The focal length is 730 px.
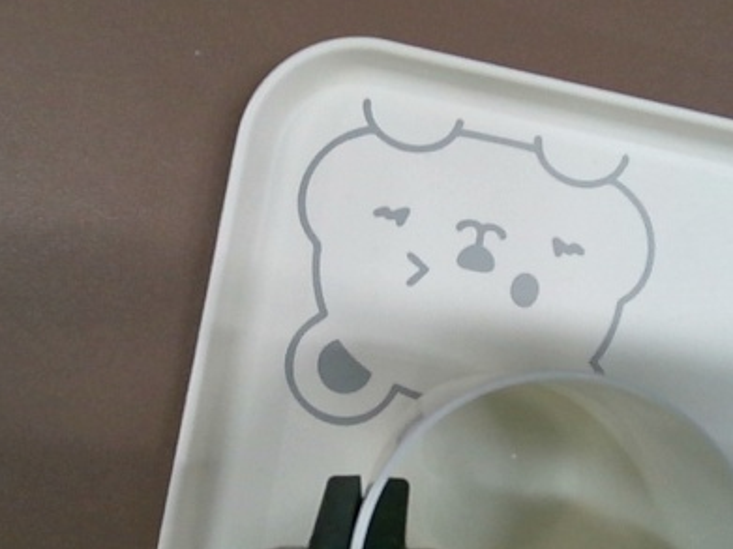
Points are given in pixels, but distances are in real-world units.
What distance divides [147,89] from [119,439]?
9.5 cm

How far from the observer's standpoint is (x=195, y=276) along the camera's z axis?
0.659 ft

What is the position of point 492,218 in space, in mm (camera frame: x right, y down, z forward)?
(36, -16, 203)

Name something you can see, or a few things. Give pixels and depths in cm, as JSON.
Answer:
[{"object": "bear", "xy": [463, 255], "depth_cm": 20.3}, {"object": "white cup", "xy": [593, 506], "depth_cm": 19.3}]

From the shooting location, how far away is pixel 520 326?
0.667ft

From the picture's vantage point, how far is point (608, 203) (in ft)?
0.675

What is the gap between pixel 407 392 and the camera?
20.1 centimetres

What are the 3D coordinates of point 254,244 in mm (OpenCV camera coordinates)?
(-30, -8, 198)

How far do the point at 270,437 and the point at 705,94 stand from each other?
16.1cm

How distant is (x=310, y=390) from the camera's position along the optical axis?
0.652 feet

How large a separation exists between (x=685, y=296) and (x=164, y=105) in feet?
0.516

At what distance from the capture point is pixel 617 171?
8.11 inches

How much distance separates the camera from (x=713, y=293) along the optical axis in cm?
20.7

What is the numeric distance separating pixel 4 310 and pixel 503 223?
137 millimetres

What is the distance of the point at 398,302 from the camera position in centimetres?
20.1
